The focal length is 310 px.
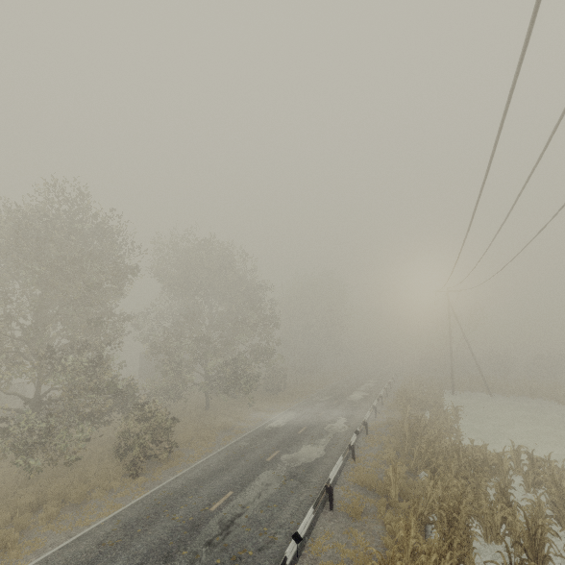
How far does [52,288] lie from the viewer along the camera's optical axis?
1754cm

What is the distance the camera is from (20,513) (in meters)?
12.4

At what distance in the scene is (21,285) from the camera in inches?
665

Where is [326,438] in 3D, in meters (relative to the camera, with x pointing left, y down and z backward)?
(-2.82, 10.16, -19.75)

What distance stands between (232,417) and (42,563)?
18.3 m

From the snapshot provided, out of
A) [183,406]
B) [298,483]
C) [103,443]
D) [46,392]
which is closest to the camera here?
[298,483]

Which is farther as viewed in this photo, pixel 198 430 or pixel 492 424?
pixel 492 424

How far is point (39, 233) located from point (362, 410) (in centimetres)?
2665

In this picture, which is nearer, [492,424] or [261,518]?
[261,518]

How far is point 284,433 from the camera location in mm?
20902

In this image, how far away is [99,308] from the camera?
20.9 metres

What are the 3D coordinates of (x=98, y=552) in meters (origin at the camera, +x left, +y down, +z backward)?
(5.74, 8.44, -9.57)

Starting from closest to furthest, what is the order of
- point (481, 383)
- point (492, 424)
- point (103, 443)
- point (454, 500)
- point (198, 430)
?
point (454, 500) < point (103, 443) < point (198, 430) < point (492, 424) < point (481, 383)

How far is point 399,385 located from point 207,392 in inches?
1053

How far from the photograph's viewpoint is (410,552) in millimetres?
8351

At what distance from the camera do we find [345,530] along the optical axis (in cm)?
1062

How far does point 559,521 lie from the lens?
1084 cm
